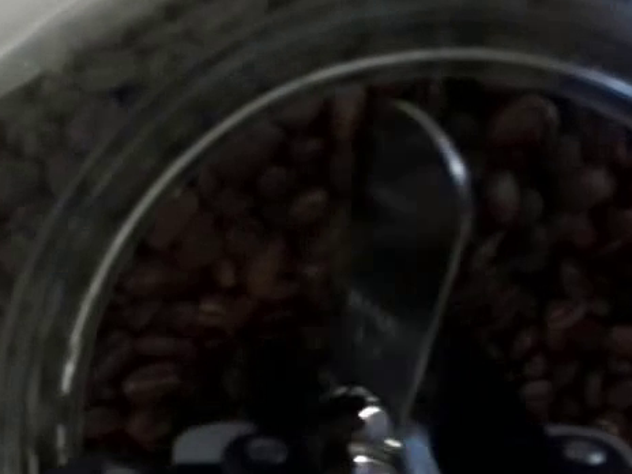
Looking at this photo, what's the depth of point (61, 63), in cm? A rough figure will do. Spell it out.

seventeen centimetres

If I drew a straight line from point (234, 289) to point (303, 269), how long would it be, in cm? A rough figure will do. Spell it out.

one centimetre

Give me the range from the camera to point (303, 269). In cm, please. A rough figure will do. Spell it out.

sixteen centimetres

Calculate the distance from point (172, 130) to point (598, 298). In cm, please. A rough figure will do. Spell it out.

eight centimetres

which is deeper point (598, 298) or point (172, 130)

point (598, 298)

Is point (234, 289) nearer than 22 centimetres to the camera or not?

yes

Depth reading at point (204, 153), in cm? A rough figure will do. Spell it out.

fifteen centimetres

